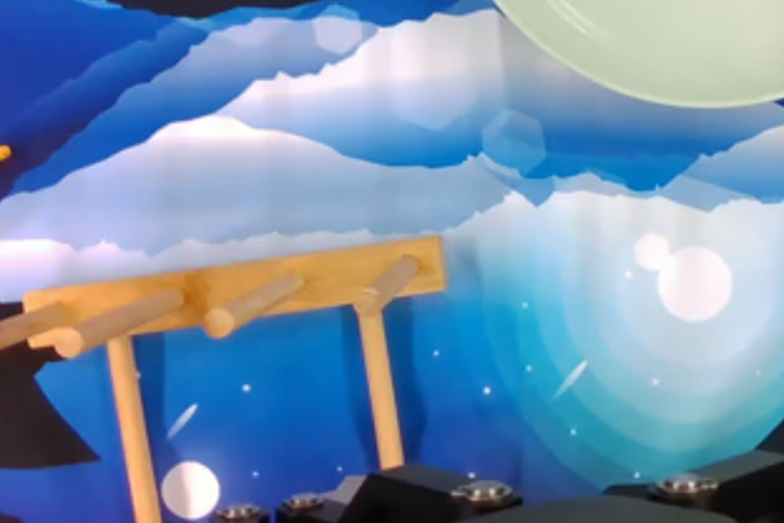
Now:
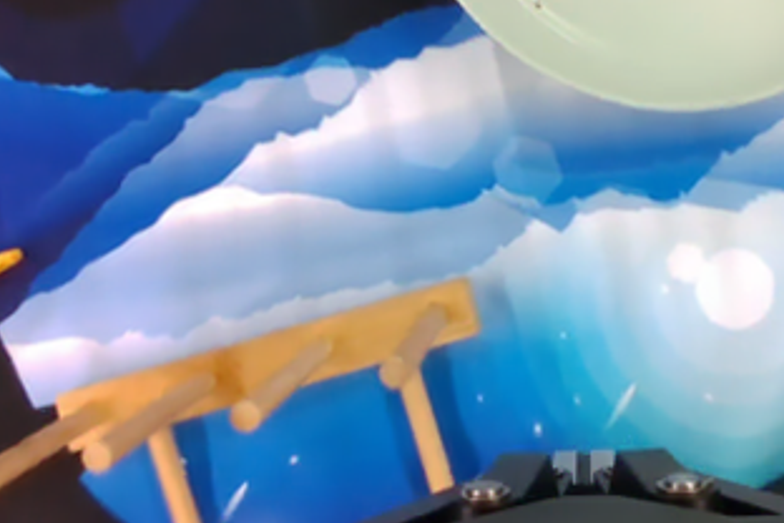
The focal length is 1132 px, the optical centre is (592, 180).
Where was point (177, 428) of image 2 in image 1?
[137, 341]
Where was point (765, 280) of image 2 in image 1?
[724, 279]
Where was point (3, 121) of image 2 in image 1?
[12, 23]
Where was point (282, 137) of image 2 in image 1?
[282, 77]
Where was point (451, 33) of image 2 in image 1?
[460, 3]
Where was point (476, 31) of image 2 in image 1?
[486, 3]
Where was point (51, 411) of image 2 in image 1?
[16, 306]
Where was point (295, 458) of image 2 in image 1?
[247, 387]
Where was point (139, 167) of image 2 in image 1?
[138, 85]
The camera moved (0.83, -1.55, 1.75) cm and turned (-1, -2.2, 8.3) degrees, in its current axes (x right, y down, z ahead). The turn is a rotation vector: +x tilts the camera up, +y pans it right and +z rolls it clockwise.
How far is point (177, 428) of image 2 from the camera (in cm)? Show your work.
In image 1: (137, 341)
Lens distortion: small
Corrected for the turn = (137, 341) rotated by (1, 2.2, -8.3) degrees = (214, 379)
Parallax in y = 379 - 428 = -49 px
Pixels from centre = 379 - 180 = 199 px
Depth = (focal length · move down - pixels from centre · move ahead) / parallax = (1132 · (-1.55) - 199 · 1.75) / (-49) = (-1754.6 - 348.25) / (-49) = -2102.85 / (-49) = 42.9 cm
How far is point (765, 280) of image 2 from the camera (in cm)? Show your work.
In image 1: (724, 279)
Lens distortion: small
Corrected for the turn = (724, 279) rotated by (1, 2.2, -8.3) degrees = (780, 236)
Parallax in y = 236 - 280 = -44 px
Pixels from centre = 236 - 180 = 56 px
Depth = (focal length · move down - pixels from centre · move ahead) / parallax = (1132 · (-1.55) - 56 · 1.75) / (-44) = (-1754.6 - 98) / (-44) = -1852.6 / (-44) = 42.1 cm
